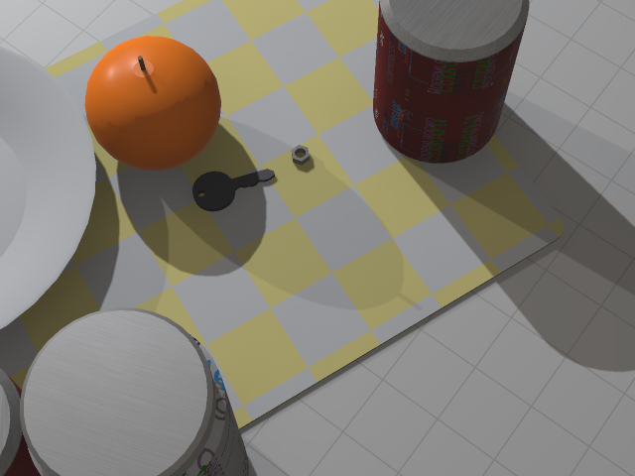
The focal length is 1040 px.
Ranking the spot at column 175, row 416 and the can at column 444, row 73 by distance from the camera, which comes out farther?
the can at column 444, row 73
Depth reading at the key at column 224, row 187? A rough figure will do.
~59 cm
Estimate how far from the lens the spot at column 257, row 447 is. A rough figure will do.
~53 cm
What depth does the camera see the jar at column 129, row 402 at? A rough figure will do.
~39 cm
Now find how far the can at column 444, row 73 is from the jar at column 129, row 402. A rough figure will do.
~23 cm
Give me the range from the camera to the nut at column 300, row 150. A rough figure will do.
~60 cm
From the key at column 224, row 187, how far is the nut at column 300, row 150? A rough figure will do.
~5 cm
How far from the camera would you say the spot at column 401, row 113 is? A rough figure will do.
~56 cm
